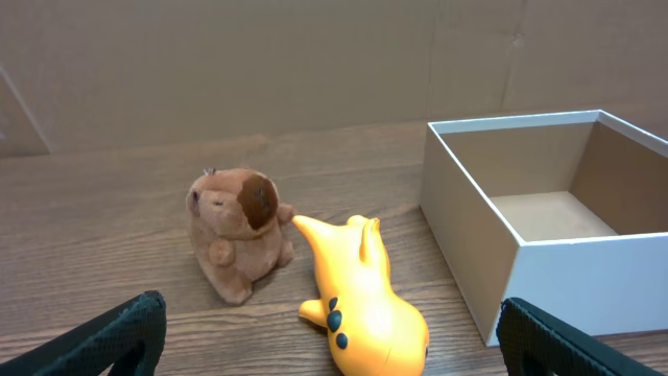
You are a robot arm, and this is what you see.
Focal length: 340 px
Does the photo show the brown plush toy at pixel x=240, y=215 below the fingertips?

No

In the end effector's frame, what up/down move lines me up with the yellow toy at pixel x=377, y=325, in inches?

down 3.5

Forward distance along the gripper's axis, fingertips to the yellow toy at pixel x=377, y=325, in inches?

2.9

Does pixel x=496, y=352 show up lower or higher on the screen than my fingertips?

Lower

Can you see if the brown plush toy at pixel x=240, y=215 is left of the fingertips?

Yes

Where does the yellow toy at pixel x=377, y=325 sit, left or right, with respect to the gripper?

right

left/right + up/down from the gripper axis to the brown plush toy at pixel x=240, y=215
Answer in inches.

left 2.8; down 2.3

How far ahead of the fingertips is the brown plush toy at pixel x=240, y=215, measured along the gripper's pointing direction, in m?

0.152

